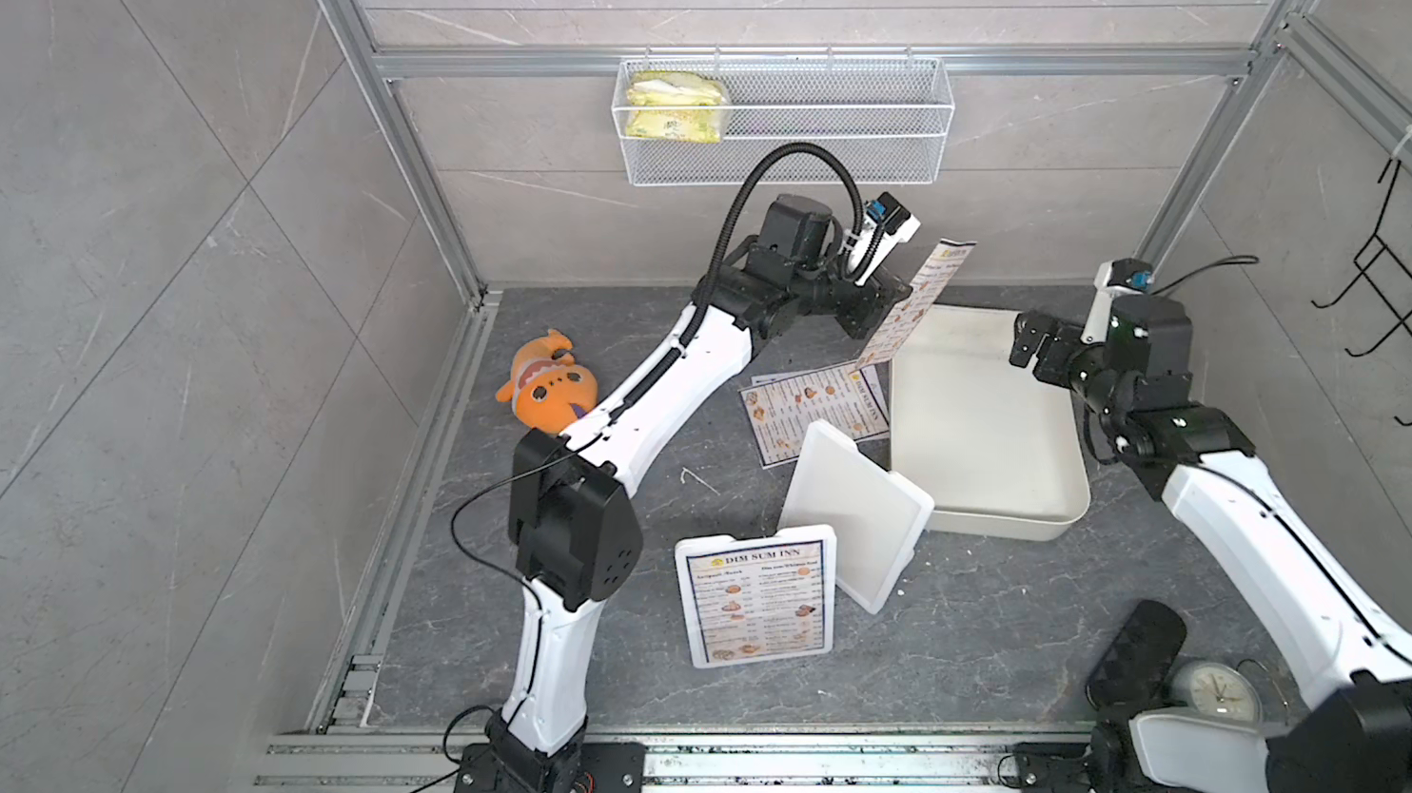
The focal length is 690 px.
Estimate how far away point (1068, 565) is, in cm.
91.2
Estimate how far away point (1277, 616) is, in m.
0.466
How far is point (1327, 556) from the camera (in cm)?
47.5
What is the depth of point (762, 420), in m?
1.054
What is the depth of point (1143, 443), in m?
0.572
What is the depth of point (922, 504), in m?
0.737
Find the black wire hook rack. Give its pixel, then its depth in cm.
(1378, 259), 77.3 cm
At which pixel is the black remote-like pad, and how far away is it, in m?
(1140, 663), 0.805 m
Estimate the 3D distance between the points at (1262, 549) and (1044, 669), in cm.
43.0
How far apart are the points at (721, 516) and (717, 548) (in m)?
0.244
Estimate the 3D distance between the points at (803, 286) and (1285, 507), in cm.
42.7
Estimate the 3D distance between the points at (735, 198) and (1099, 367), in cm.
38.8
